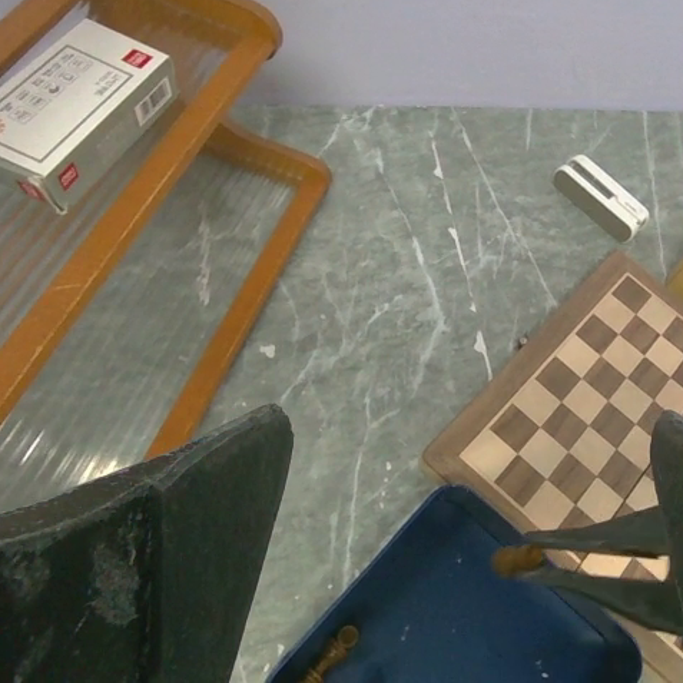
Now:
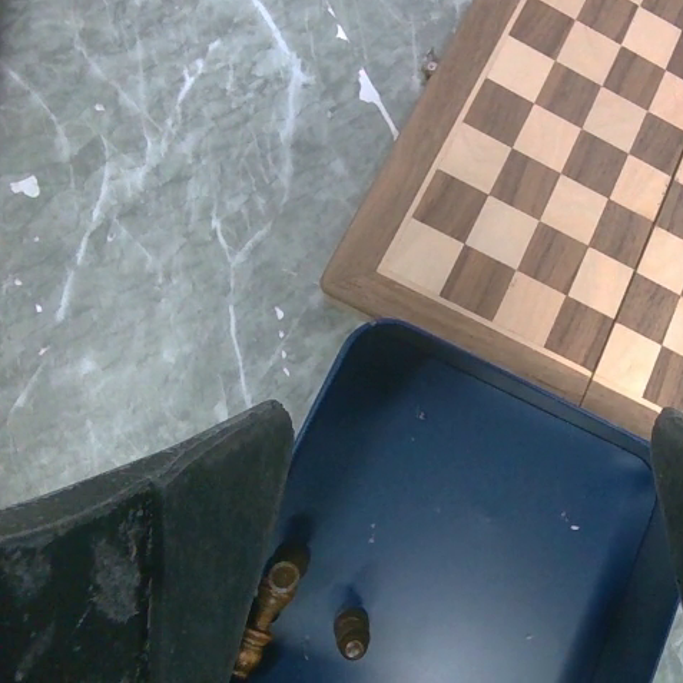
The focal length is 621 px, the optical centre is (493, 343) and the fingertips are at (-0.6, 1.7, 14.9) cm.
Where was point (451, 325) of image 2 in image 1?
[497, 503]
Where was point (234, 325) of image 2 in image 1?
[358, 466]
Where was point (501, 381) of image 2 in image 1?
[520, 549]
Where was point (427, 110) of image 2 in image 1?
[514, 367]
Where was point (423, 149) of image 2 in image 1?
[506, 389]
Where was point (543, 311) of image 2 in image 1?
[557, 510]
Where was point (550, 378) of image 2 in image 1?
[553, 556]
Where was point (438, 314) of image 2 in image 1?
[490, 494]
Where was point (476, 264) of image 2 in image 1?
[521, 468]
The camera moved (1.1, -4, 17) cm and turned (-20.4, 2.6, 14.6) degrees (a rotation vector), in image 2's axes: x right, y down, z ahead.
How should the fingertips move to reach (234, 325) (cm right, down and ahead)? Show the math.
Same point in image 1: (358, 466)
Lens distortion: small
With the camera's turn undone = (358, 466) rotated by (20.4, -2.6, -14.6) degrees = (338, 279)
Parallax in x = 338 - 234 = 104 px
Pixels from centre = 338 - 493 = -155 px
Depth = (focal length * move right - pixels from centre * move ahead) / parallax = (621 * 1.1 - (-155) * 17) / 104 = (683.1 - (-2635)) / 104 = 3318.1 / 104 = 31.9 cm
Right of the camera = (x - centre x) * depth / focal length = (234 - 493) * 31.9 / 621 = -13.3 cm
Down from the camera = (y - centre y) * depth / focal length = (325 - 343) * 31.9 / 621 = -0.9 cm
From the fingertips = (right, down, depth) - fingertips = (-13.3, -0.9, 31.9) - (-0.6, 1.7, 14.9) = (-12.7, -2.6, 17.0) cm
Would closing now pinch that exact spot? no
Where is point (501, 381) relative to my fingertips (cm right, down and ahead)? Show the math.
Same point in image 1: (520, 549)
Lens distortion: small
With the camera's turn undone = (520, 549) rotated by (20.4, -2.6, -14.6) degrees = (512, 314)
Parallax in y = 314 - 381 = -67 px
Pixels from centre = 314 - 343 = -29 px
Depth = (focal length * move down - pixels from centre * move ahead) / parallax = (621 * (-4) - (-29) * 17) / (-67) = (-2484 - (-493)) / (-67) = -1991 / (-67) = 29.7 cm
Right of the camera = (x - centre x) * depth / focal length = (501 - 493) * 29.7 / 621 = 0.4 cm
Down from the camera = (y - centre y) * depth / focal length = (381 - 343) * 29.7 / 621 = 1.8 cm
From the fingertips = (right, down, depth) - fingertips = (0.4, 1.8, 29.7) - (-0.6, 1.7, 14.9) = (1.0, 0.1, 14.8) cm
Would closing now pinch that exact spot? no
